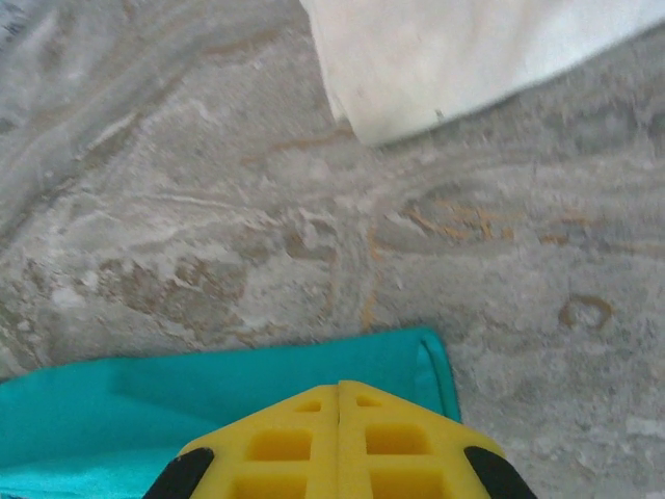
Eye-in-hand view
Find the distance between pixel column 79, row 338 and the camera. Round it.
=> 26 centimetres
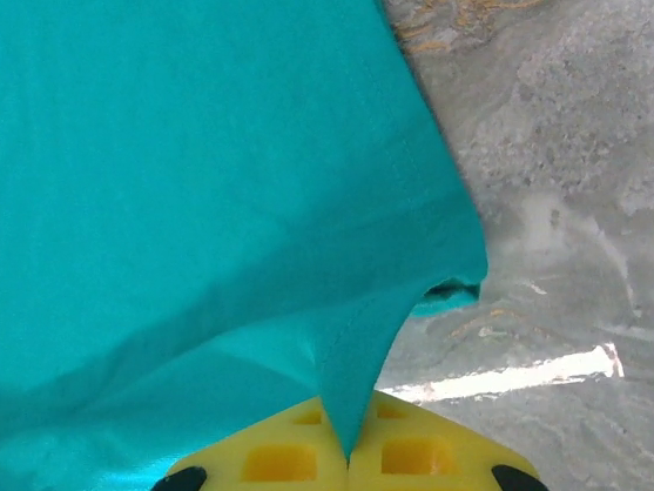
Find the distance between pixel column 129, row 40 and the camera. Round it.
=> 17 centimetres
